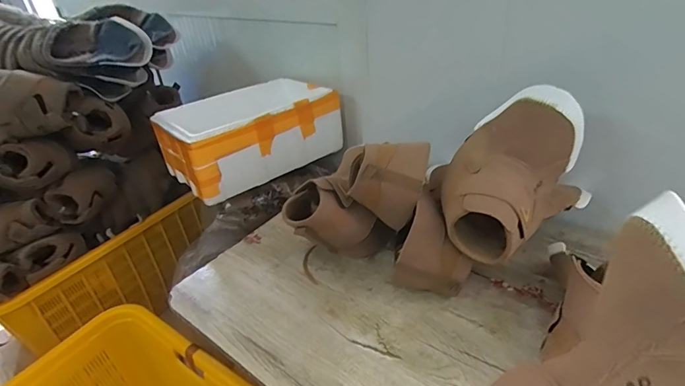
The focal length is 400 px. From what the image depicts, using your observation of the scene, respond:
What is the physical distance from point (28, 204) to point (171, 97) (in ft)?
1.554

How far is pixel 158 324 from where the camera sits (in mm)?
991

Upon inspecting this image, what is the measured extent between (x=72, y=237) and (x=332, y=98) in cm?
82.4

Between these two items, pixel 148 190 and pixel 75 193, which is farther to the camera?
pixel 148 190

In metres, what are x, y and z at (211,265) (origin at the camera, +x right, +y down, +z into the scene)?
(-0.262, 0.144, 0.799)

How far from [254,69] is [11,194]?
78.8cm

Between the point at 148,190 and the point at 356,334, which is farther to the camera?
the point at 148,190

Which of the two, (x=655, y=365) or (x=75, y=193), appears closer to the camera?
(x=655, y=365)

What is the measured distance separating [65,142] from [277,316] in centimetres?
76.6

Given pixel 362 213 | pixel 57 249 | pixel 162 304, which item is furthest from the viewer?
pixel 162 304

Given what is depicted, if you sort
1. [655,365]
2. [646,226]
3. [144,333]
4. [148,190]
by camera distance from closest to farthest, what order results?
[655,365]
[646,226]
[144,333]
[148,190]

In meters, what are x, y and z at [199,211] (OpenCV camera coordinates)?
(-0.545, 0.072, 1.526)

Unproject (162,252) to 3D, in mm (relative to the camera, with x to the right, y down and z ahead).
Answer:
(-624, 204, 1385)

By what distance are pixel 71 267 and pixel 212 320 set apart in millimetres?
692

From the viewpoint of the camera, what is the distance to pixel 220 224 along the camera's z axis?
100.8 centimetres

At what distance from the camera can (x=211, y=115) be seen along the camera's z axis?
1128 millimetres

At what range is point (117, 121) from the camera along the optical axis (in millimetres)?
996

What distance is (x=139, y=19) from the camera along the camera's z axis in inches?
48.00

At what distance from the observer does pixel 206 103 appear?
1.115m

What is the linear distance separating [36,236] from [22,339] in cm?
29.9

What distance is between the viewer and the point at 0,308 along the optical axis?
3.321 feet

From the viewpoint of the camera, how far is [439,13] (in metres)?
0.791

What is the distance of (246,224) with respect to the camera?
3.417ft
